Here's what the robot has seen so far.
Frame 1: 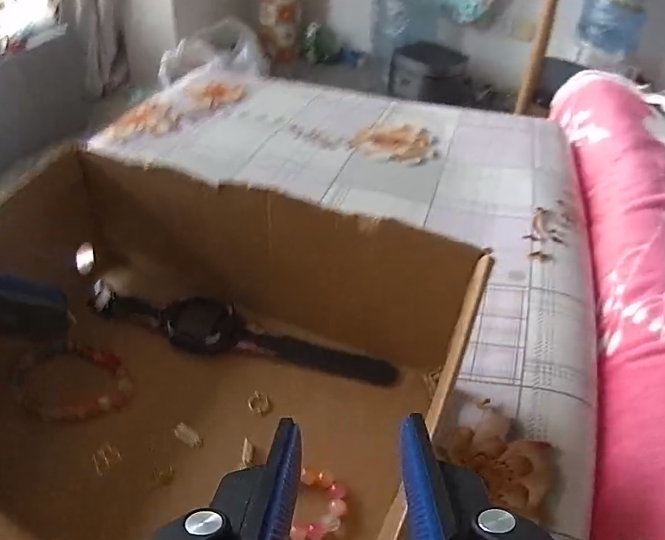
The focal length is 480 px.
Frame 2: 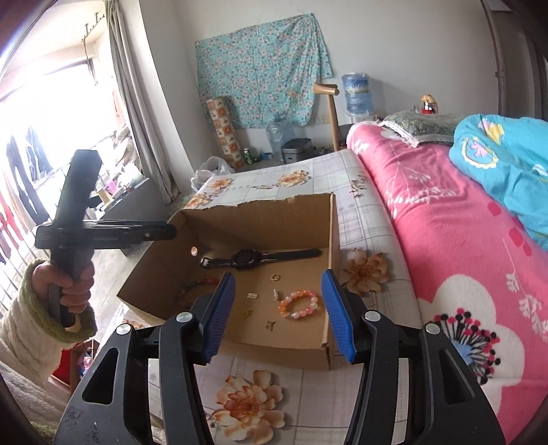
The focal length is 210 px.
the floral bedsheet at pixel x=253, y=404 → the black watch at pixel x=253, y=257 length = 245mm
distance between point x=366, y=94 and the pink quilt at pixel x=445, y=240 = 1732mm
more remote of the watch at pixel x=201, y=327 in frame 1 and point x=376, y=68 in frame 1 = point x=376, y=68 in frame 1
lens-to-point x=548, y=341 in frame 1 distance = 308mm
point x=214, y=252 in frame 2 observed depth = 426mm
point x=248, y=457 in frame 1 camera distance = 253mm
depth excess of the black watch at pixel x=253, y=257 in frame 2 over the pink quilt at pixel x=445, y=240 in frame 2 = 110mm
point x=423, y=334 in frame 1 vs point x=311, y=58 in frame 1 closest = point x=423, y=334 in frame 1
